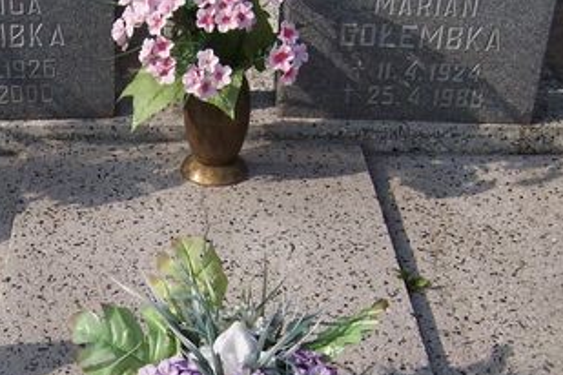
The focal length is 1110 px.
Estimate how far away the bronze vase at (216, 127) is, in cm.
198.8
